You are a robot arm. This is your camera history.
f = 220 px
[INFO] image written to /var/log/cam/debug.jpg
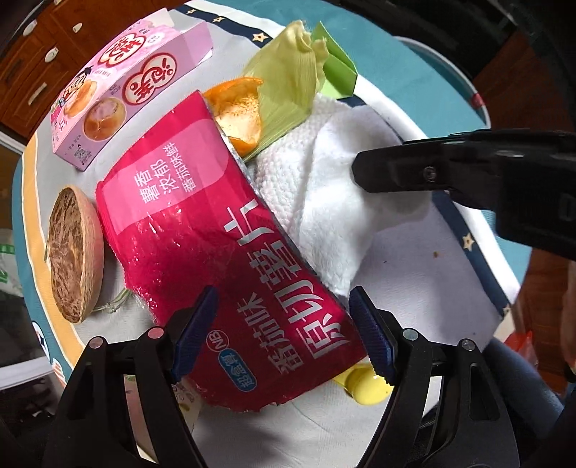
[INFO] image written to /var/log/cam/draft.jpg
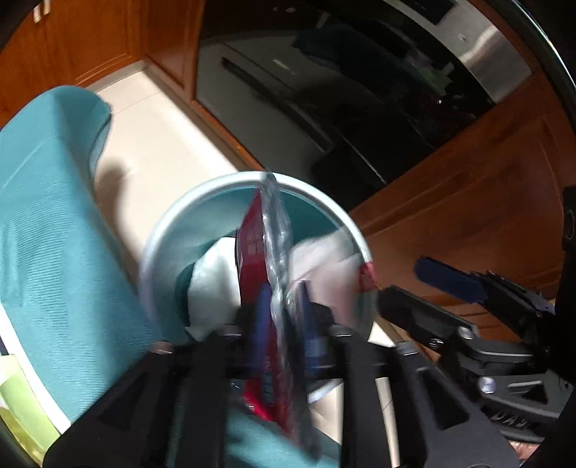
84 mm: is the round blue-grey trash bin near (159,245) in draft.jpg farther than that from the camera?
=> Yep.
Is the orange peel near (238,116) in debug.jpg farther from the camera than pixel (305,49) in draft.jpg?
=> Nope.
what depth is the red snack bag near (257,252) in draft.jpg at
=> Approx. 133 mm.
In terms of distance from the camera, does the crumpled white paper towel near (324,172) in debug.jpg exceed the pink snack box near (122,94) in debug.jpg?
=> Nope.
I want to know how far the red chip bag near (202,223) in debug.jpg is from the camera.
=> Approx. 107 mm.
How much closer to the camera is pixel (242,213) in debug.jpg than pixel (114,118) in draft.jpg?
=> 495 mm.
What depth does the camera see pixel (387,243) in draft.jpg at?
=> Approx. 437 mm.
